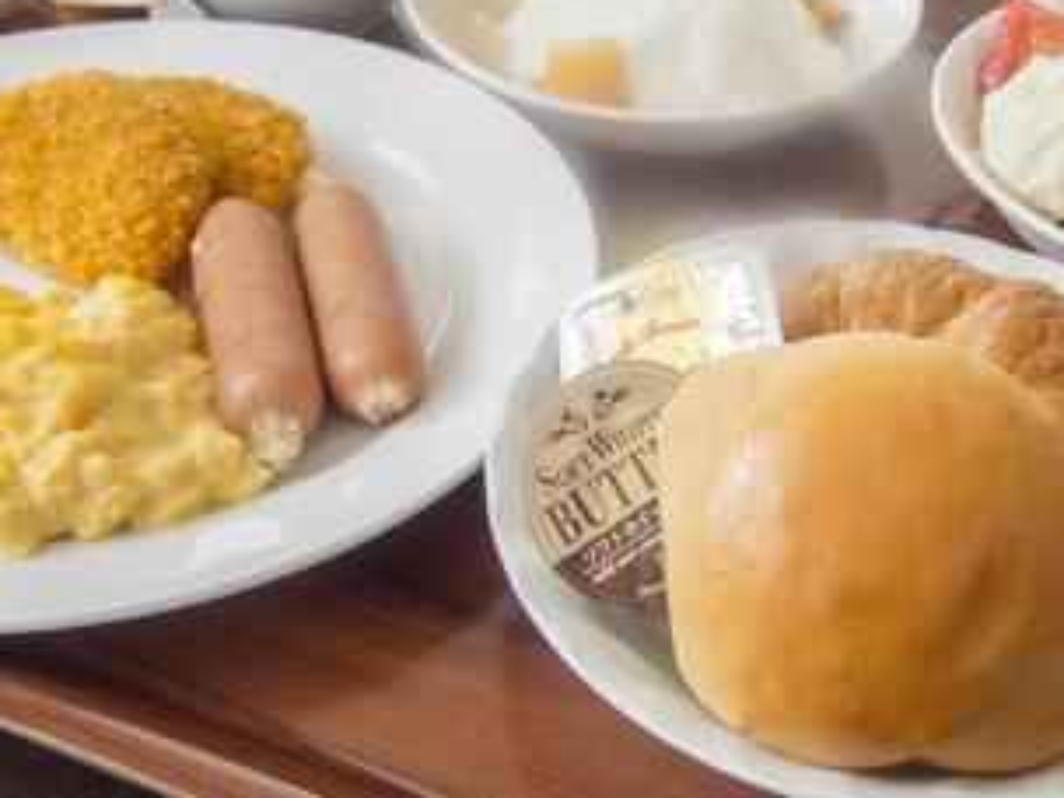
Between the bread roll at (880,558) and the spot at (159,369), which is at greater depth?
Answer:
spot at (159,369)
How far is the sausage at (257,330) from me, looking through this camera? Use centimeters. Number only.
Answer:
52.8
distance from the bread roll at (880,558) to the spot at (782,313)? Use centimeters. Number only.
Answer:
10.8
